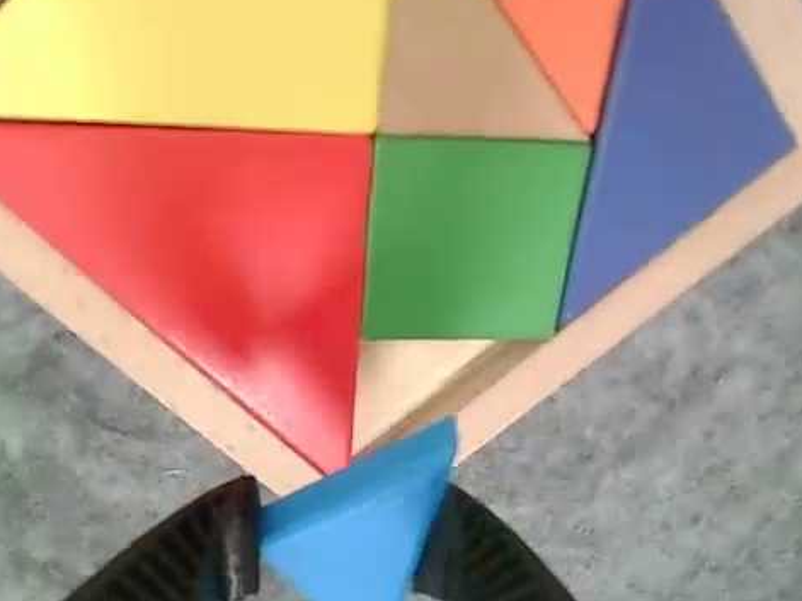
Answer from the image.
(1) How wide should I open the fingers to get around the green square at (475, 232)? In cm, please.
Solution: roughly 3.5 centimeters
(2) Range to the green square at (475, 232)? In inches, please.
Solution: roughly 5.1 inches
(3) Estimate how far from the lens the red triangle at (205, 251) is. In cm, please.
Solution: roughly 12.9 centimeters
